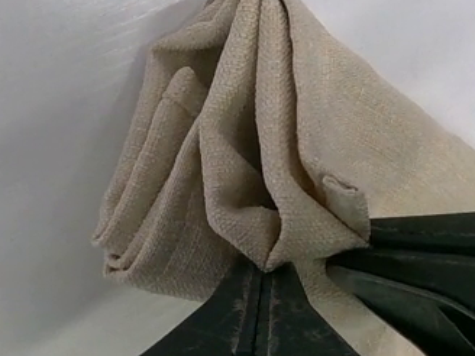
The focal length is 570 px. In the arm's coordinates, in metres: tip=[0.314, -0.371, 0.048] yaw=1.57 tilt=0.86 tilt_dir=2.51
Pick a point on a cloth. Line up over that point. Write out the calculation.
Cloth: at (270, 145)
Spot straight below the gripper: (265, 265)
Error right in the picture ≈ -0.009 m
Error up in the picture ≈ 0.034 m
Picture right, in the arm's axes = (cos(yaw), sin(yaw)) = (cos(1.57), sin(1.57)) = (0.001, 1.000)
Picture up, in the arm's axes = (-sin(yaw), cos(yaw)) = (-1.000, 0.001)
Move = error right * picture right + error up * picture up = -0.009 * (0.001, 1.000) + 0.034 * (-1.000, 0.001) = (-0.034, -0.009) m
New position = tip + move = (0.314, -0.371) + (-0.034, -0.009) = (0.280, -0.380) m
Length of the move = sqrt((-0.034)^2 + (-0.009)^2) = 0.035 m
Lined up before the move (within 0.02 m)? 0.035 >= 0.02, so no
